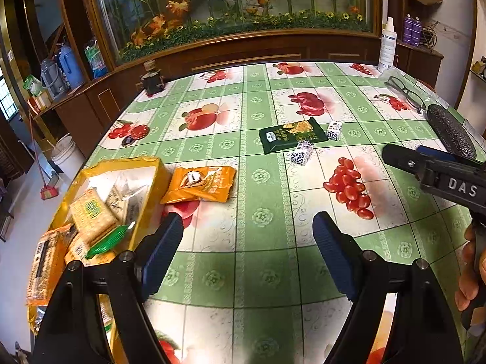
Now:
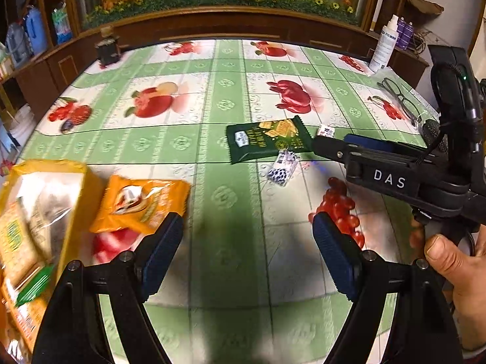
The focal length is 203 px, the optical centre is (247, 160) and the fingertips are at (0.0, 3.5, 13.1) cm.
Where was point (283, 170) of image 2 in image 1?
[301, 153]
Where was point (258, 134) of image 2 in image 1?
[283, 132]
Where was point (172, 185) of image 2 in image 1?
[222, 169]
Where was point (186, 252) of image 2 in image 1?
[234, 213]
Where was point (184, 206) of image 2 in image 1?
[232, 183]
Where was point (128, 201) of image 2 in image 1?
[191, 181]
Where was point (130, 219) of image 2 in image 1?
[194, 190]
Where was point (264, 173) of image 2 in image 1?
[289, 158]
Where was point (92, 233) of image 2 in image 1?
[163, 204]
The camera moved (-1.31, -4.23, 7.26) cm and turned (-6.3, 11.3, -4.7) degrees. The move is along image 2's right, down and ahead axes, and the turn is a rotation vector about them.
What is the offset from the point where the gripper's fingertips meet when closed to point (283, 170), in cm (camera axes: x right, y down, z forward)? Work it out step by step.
In image 1: (301, 153)
Lens distortion: small
Without the rotation = (301, 153) rotated by (6.3, -11.3, 4.7) degrees = (261, 134)
Disparity in y = 134 - 170 = -36 px
Pixels from centre = 134 - 160 = -26 px
Depth = (focal length * move down - pixels from centre * move ahead) / disparity = (203 * (-4.23) - (-26) * 7.26) / (-36) = (-858.69 - (-188.76)) / (-36) = -669.93 / (-36) = 18.6 cm
Right of the camera = (x - centre x) * depth / focal length = (283 - 247) * 18.6 / 203 = 3.3 cm
Down from the camera = (y - centre y) * depth / focal length = (170 - 160) * 18.6 / 203 = 0.9 cm
From the fingertips = (right, down, depth) - fingertips = (3.3, 0.9, 18.6) - (0.0, 3.5, 13.1) = (3.3, -2.6, 5.5) cm
Between the fingers? no
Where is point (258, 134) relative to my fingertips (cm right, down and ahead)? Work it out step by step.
In image 1: (283, 132)
Lens distortion: small
Without the rotation = (283, 132) rotated by (6.3, -11.3, 4.7) degrees = (246, 111)
Disparity in y = 111 - 134 = -23 px
Pixels from centre = 111 - 160 = -49 px
Depth = (focal length * move down - pixels from centre * move ahead) / disparity = (203 * (-4.23) - (-49) * 7.26) / (-23) = (-858.69 - (-355.74)) / (-23) = -502.95 / (-23) = 21.9 cm
Right of the camera = (x - centre x) * depth / focal length = (258 - 247) * 21.9 / 203 = 1.2 cm
Down from the camera = (y - centre y) * depth / focal length = (134 - 160) * 21.9 / 203 = -2.8 cm
From the fingertips = (right, down, depth) - fingertips = (1.2, -2.8, 21.9) - (0.0, 3.5, 13.1) = (1.2, -6.3, 8.8) cm
Between the fingers? no
